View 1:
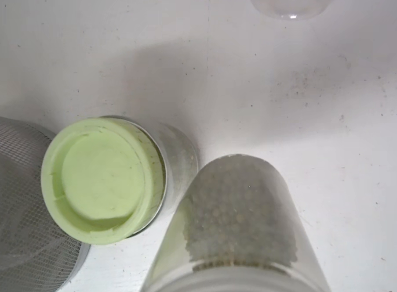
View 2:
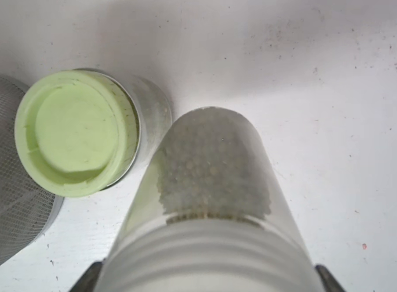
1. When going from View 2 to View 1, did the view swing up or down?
Up.
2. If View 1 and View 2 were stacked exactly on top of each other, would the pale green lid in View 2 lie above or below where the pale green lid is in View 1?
Above.
